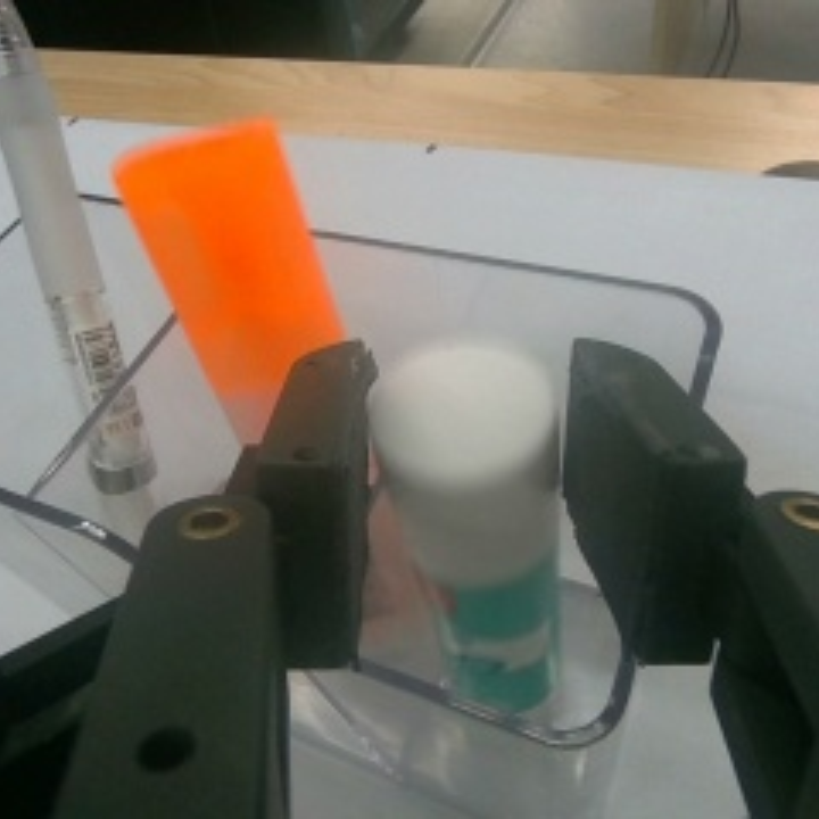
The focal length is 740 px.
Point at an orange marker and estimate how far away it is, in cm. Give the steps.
Location: (206, 189)
Edges: (175, 303), (314, 256)
Size in pixels = √((314 - 175)² + (303 - 256)²) = 147 px
Actual size ≈ 2.3 cm
Distance from the camera = focal length × actual size / size in pixels = 740 × 2.3 / 147 = 11.6 cm
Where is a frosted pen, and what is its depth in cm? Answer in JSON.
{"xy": [15, 90], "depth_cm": 12.9}
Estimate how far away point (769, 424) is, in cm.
20.9
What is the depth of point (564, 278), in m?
0.107
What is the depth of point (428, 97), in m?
0.384
